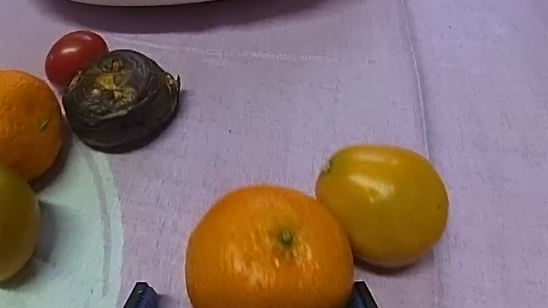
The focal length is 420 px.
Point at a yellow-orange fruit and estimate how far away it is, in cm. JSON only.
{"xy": [383, 204], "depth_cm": 11.0}
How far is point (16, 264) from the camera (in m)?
0.117
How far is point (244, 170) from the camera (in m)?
0.153
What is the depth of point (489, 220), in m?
0.136
